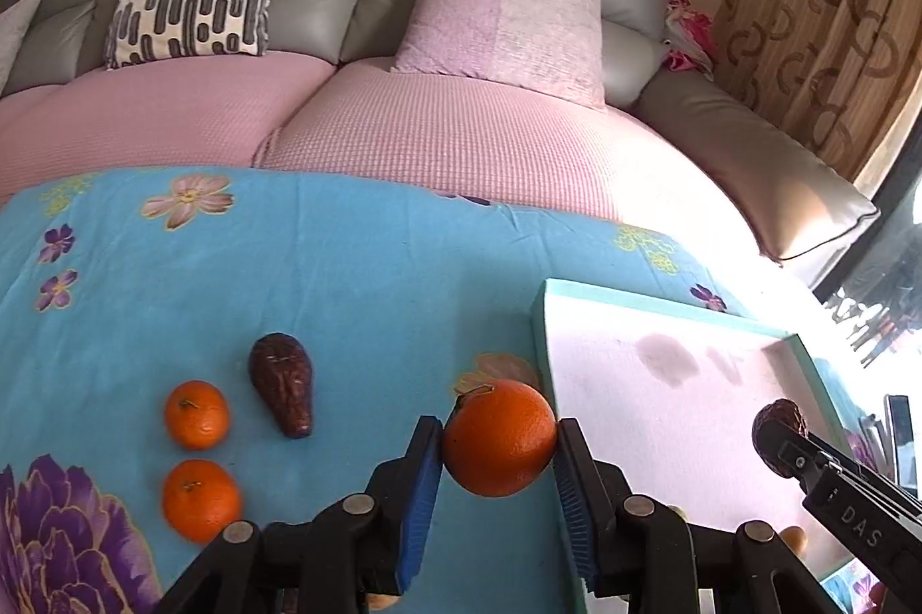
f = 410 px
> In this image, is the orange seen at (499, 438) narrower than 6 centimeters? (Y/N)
Y
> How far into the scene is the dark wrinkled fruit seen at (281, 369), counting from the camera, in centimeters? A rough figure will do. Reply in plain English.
From the viewpoint of this photo, the dark wrinkled fruit seen at (281, 369) is 18 centimeters away.
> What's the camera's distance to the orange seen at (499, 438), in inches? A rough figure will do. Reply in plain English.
In this image, the depth of the orange seen at (499, 438) is roughly 4 inches.
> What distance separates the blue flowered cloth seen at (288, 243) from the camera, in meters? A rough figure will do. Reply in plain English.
The distance from the camera to the blue flowered cloth seen at (288, 243) is 0.27 meters.
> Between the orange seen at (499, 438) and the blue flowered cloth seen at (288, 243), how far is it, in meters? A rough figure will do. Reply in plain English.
The Euclidean distance from the blue flowered cloth seen at (288, 243) to the orange seen at (499, 438) measures 0.24 meters.
